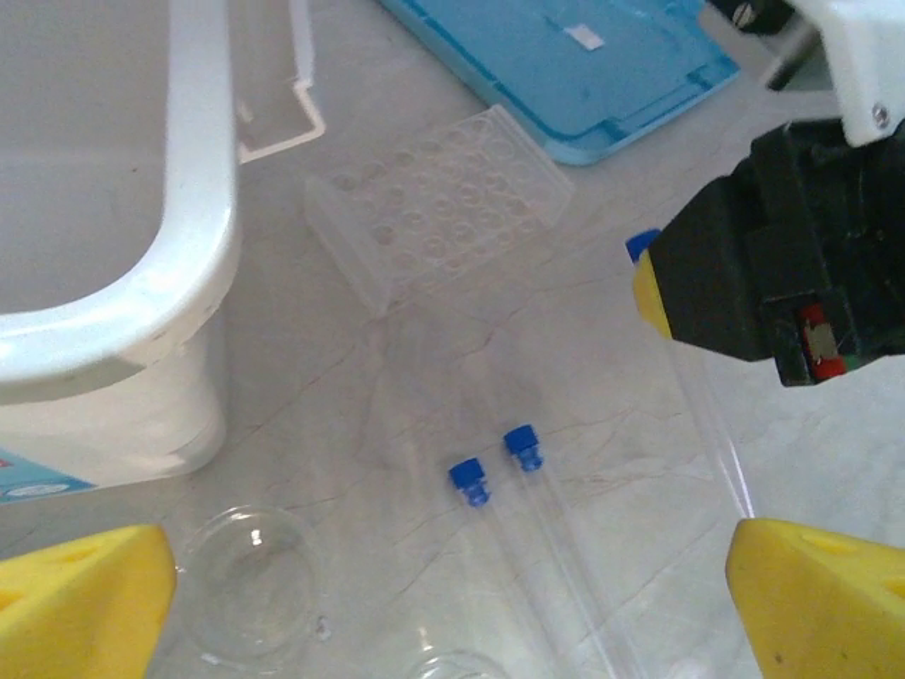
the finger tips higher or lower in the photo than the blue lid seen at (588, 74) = Lower.
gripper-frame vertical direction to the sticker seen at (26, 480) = Down.
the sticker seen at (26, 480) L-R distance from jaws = Left by 14.3 cm.
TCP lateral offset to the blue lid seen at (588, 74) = Right by 10.8 cm.
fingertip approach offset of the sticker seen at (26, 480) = 7.9 cm.
